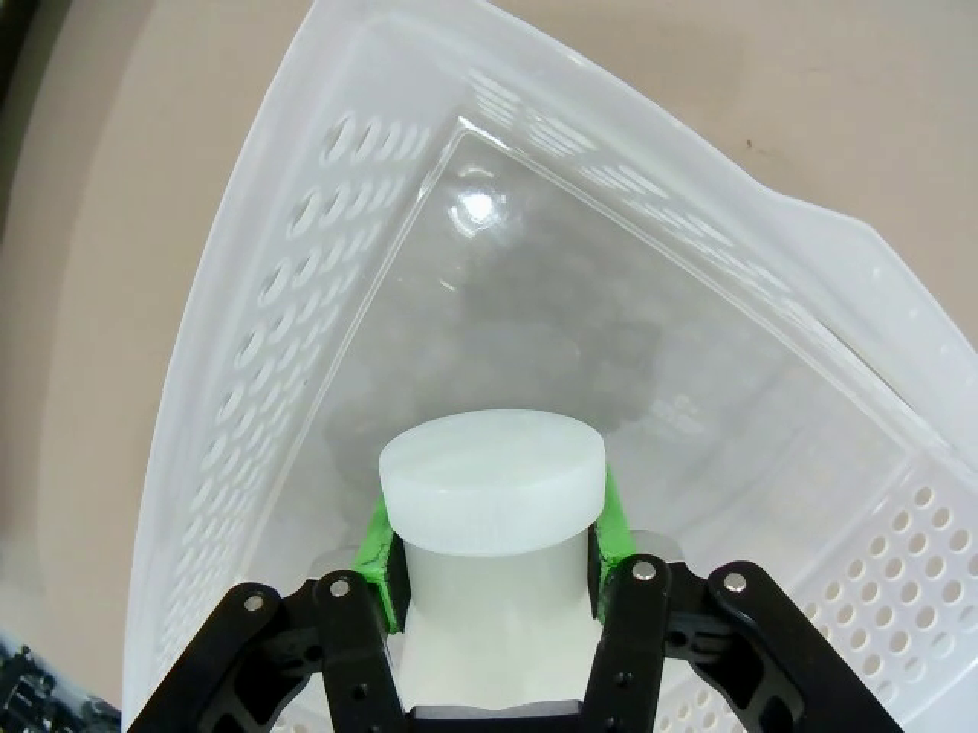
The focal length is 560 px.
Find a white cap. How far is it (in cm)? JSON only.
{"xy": [494, 481], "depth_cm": 11.3}
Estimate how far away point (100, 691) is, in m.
0.268
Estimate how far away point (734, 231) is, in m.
0.066
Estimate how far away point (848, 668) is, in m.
0.068
